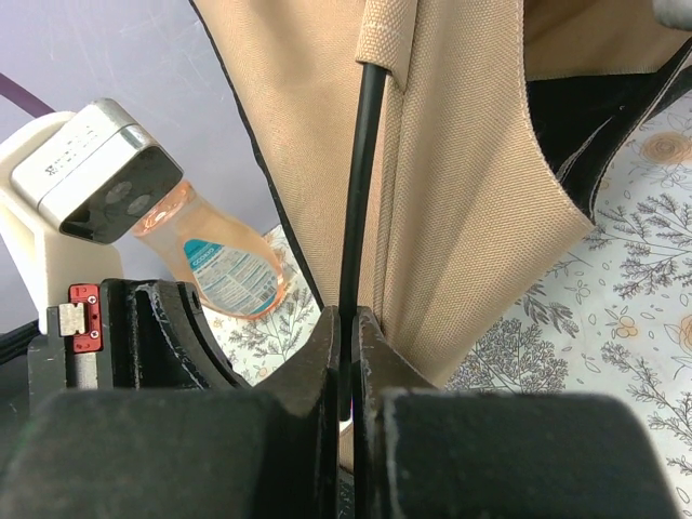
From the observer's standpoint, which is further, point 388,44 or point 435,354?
point 435,354

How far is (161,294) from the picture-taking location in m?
0.14

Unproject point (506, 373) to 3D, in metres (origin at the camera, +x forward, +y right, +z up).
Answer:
(0.329, 0.122, -0.085)

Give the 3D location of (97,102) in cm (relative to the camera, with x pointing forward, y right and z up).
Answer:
(14.0, -8.4, 5.4)

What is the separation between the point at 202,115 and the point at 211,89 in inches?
1.16

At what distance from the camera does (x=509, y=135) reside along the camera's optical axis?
133mm

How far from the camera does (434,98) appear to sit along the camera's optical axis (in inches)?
5.05

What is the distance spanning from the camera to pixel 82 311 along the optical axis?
0.12 m

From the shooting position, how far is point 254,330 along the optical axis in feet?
1.47

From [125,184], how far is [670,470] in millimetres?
339

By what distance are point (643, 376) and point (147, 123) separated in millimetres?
496

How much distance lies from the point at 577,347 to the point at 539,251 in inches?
8.86

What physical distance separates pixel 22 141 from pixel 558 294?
1.162 ft

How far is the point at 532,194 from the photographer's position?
0.429 ft

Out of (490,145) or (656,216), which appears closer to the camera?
(490,145)

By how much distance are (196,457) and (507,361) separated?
33.8 cm

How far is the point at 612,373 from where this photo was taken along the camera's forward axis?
30.1 cm

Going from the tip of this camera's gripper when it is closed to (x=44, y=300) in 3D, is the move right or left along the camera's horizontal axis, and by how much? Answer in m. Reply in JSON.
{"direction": "left", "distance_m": 0.089}

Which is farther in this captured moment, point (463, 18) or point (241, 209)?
point (241, 209)

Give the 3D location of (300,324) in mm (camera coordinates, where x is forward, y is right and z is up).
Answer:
(431, -51, -62)

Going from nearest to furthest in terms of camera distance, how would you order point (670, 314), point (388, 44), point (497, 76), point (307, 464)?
point (307, 464) → point (388, 44) → point (497, 76) → point (670, 314)

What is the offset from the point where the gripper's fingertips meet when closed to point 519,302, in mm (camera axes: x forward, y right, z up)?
(206, 144, -13)

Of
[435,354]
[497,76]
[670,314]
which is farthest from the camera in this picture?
[670,314]

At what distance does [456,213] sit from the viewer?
0.14 meters

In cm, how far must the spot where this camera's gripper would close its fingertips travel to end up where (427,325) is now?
2.9

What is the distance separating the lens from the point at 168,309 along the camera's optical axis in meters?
0.14

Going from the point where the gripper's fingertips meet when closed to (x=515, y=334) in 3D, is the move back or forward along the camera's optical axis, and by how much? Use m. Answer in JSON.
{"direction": "forward", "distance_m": 0.194}
